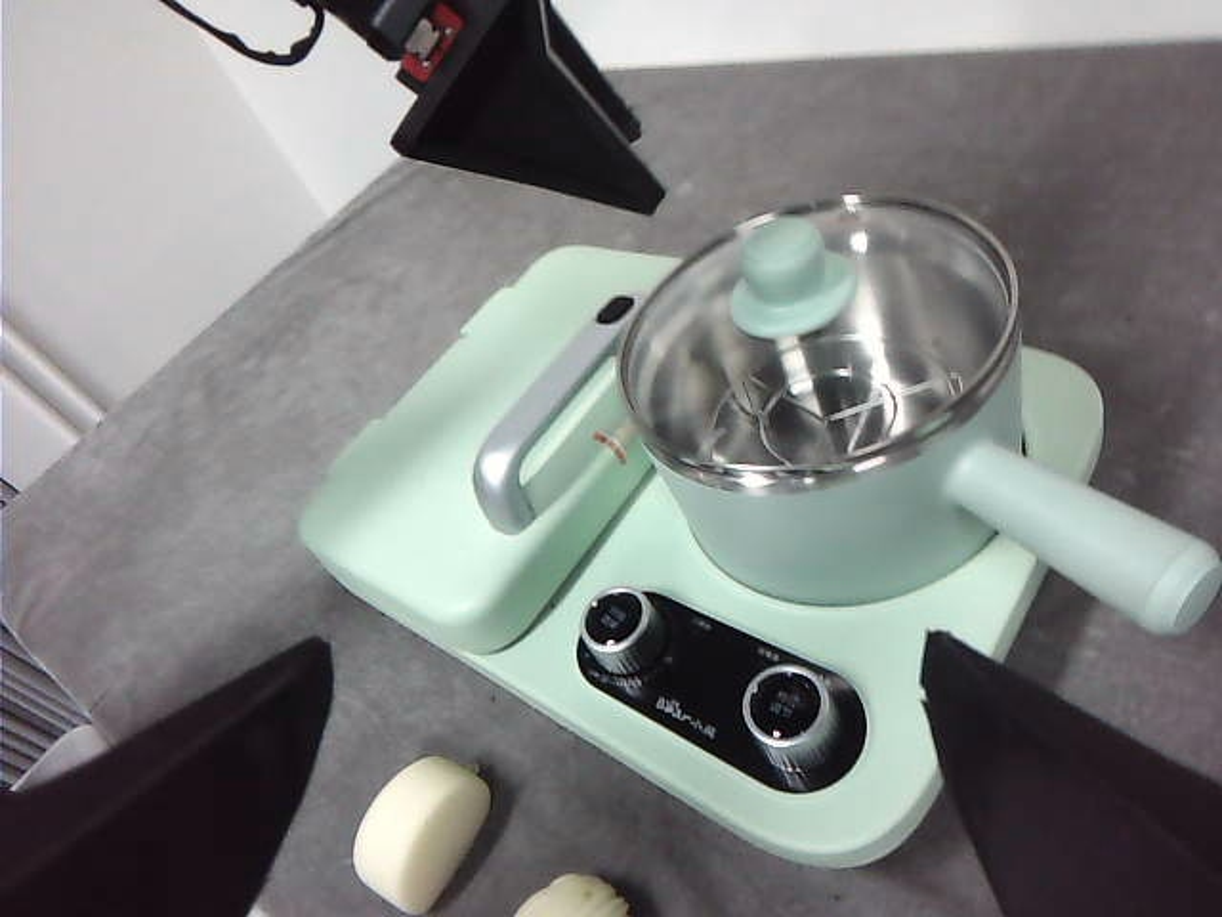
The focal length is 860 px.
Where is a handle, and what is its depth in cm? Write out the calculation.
Location: (1148, 568)
Endpoints: (1059, 570), (1107, 496)
Span in pixels = sqrt((1107 - 1059)**2 + (570 - 496)**2) = 88 px
True span ~ 2.8 cm
Distance = focal length * true span / span in pixels = 860 * 2.8 / 88 = 27.4 cm
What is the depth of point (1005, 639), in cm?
33.3
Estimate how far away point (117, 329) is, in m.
1.434
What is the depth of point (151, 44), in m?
1.332
